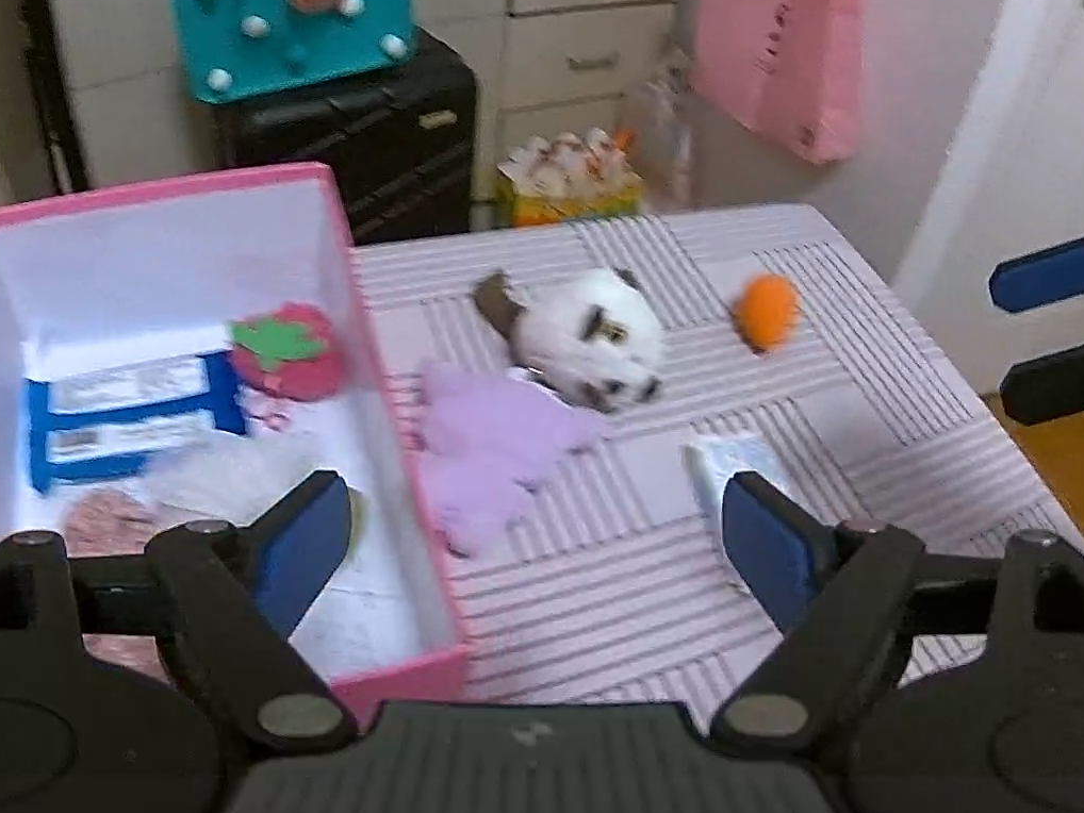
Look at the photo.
<question>Which side of the orange sponge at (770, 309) would you tap to send it toward the middle of the picture, right or left?</question>
<answer>Right</answer>
<question>To stack the lilac plush at (497, 433) on top of the orange sponge, which way across the picture must the lilac plush at (497, 433) be moved, left or right?</question>
<answer>Right</answer>
<question>Treating the image as a 2D array with row 0 at the bottom, is the lilac plush at (497, 433) in a higher-numbered row than the orange sponge?</question>
<answer>No</answer>
